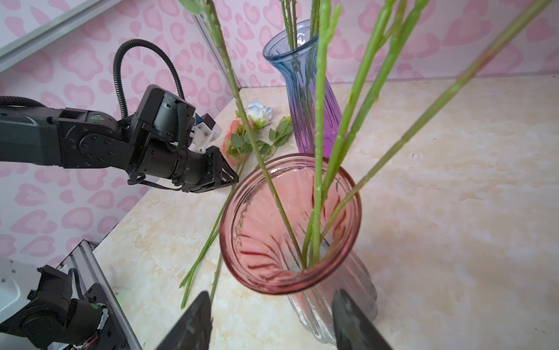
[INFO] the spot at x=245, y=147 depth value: 54.3cm
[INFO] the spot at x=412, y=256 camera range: 29.2cm
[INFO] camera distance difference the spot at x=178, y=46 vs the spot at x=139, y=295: 31.2cm
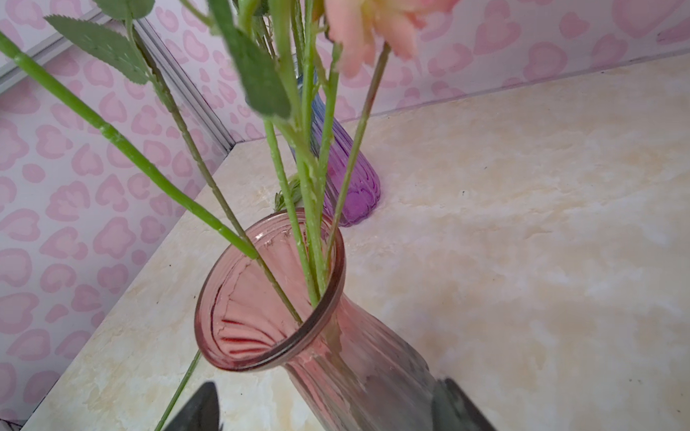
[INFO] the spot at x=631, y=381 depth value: 27.1cm
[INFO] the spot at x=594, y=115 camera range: 44.7cm
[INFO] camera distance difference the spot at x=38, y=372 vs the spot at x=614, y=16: 15.8cm
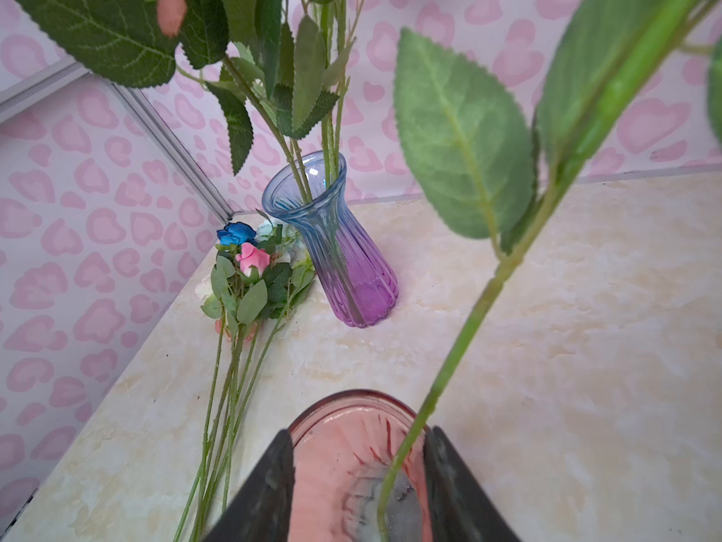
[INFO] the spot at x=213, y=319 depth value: 58.8cm
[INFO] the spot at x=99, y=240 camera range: 62.1cm
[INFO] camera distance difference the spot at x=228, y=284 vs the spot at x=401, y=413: 36.1cm
